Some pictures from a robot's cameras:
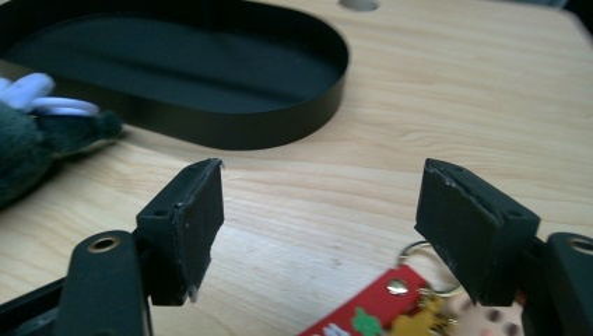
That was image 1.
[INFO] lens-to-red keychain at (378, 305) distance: 12.4cm.
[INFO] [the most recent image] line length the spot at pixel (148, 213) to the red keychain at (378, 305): 9.8cm.
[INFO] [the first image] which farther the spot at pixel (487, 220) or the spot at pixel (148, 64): The spot at pixel (148, 64).
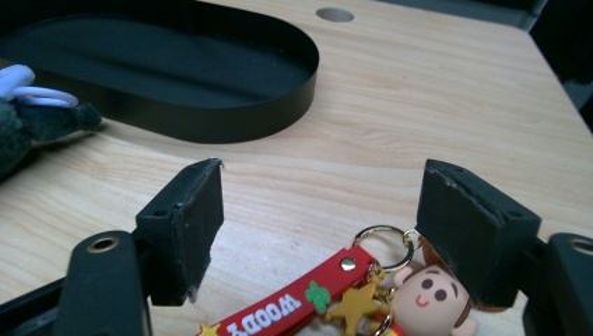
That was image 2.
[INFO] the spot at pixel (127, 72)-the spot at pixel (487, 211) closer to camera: The spot at pixel (487, 211).
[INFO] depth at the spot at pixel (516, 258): 6.8cm.
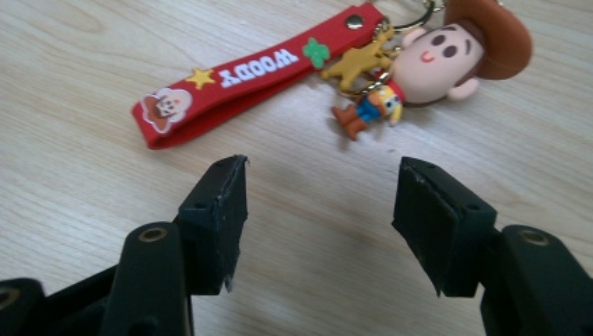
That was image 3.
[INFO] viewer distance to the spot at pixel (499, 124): 13.1cm.
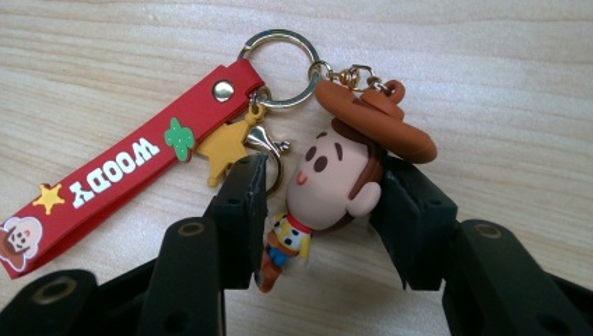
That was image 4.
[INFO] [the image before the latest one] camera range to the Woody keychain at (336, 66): 12.4cm.
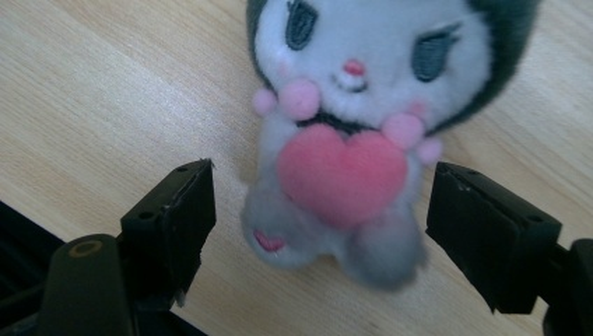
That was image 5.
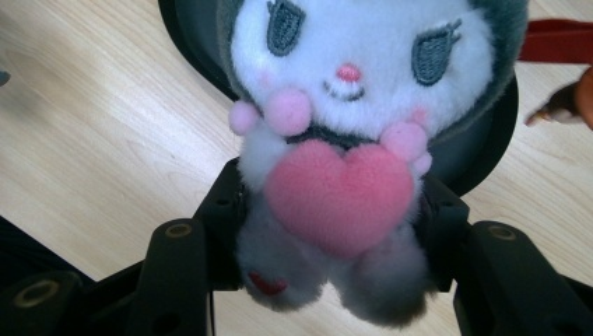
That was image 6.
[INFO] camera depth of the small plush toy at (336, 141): 7.2cm.
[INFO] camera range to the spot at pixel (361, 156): 7.0cm.
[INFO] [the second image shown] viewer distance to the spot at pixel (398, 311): 12.1cm.
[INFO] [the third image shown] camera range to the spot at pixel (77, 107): 12.3cm.
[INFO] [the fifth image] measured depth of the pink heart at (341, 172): 9.2cm.
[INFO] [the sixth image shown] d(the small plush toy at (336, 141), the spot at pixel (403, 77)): 2.0cm.
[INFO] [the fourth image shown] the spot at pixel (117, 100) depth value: 11.4cm.
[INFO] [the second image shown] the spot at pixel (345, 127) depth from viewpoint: 22.9cm.
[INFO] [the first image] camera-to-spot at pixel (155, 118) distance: 18.8cm.
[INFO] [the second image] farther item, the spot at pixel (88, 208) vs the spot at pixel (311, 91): The spot at pixel (311, 91).
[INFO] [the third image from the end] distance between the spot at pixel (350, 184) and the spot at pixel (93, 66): 10.7cm.
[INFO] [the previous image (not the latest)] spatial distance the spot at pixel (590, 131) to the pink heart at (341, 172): 9.6cm.
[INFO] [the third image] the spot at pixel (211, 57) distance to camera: 13.0cm.
